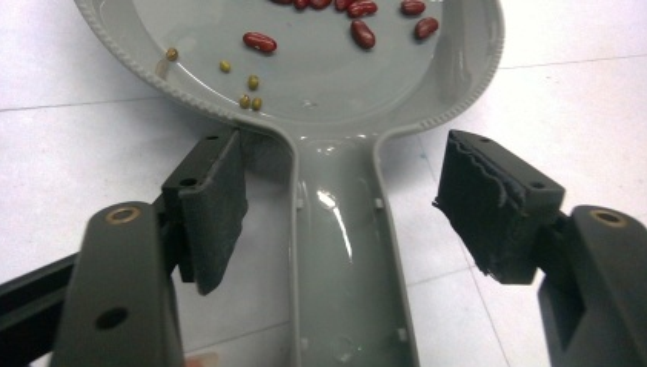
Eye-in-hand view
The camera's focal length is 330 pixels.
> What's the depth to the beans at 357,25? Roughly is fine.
~16 cm
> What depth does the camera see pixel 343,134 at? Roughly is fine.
~10 cm
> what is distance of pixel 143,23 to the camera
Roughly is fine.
~14 cm
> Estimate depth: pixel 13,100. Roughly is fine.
~11 cm
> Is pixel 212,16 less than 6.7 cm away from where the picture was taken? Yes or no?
no
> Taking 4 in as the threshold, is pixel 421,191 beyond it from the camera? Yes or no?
yes
